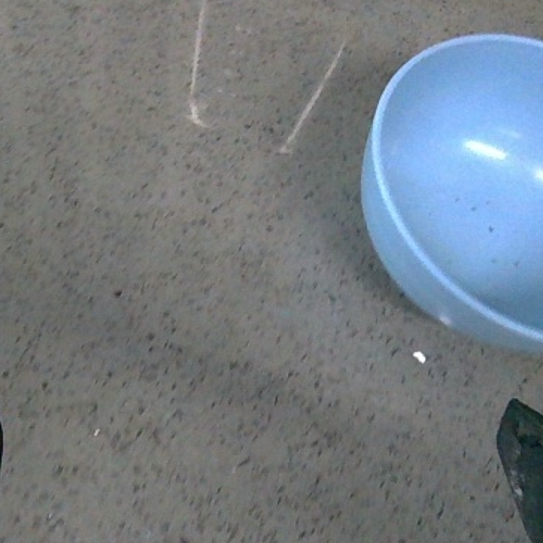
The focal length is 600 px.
The left/right displacement of the blue bowl at [513, 182] relative to the tool tip is 15 cm right.
In the gripper's forward direction, the gap from the tips to the blue bowl at [513, 182] measures 19 cm.
